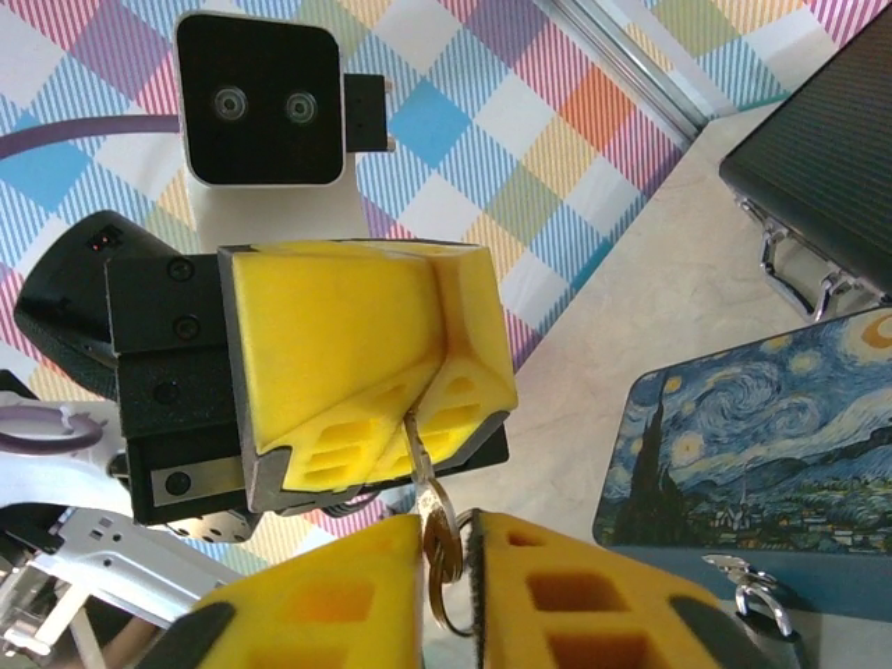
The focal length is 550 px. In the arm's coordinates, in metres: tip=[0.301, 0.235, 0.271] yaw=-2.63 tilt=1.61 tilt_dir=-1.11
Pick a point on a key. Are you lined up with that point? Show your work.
Key: pixel (441, 537)
Where the gripper would land if it went straight down: (448, 542)
Offset right in the image ~ 0.004 m
Offset up in the image ~ -0.005 m
Image right, in the arm's axes = (cos(yaw), sin(yaw)) = (cos(-2.63), sin(-2.63)) = (-0.872, -0.490)
Image up, in the arm's axes = (-sin(yaw), cos(yaw)) = (0.490, -0.872)
Move = offset right * image right + offset up * image up = 0.004 * (-0.872, -0.490) + (-0.005) * (0.490, -0.872) = (-0.006, 0.002) m
Target = tip + move = (0.301, 0.235) + (-0.006, 0.002) = (0.295, 0.237) m
Distance to move = sqrt((-0.006)**2 + 0.002**2) = 0.006 m
Lined up (within 0.02 m)? 0.006 < 0.02, so yes
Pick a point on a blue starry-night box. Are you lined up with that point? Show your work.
Blue starry-night box: pixel (754, 449)
Where the gripper would land if it went straight down: (448, 542)
Offset right in the image ~ 0.036 m
Offset up in the image ~ 0.164 m
Image right, in the arm's axes = (cos(yaw), sin(yaw)) = (cos(-2.63), sin(-2.63)) = (-0.872, -0.490)
Image up, in the arm's axes = (-sin(yaw), cos(yaw)) = (0.490, -0.872)
Move = offset right * image right + offset up * image up = 0.036 * (-0.872, -0.490) + 0.164 * (0.490, -0.872) = (0.049, -0.161) m
Target = tip + move = (0.301, 0.235) + (0.049, -0.161) = (0.350, 0.074) m
Distance to move = sqrt(0.049**2 + (-0.161)**2) = 0.168 m
Lined up (within 0.02 m)? 0.168 >= 0.02, so no
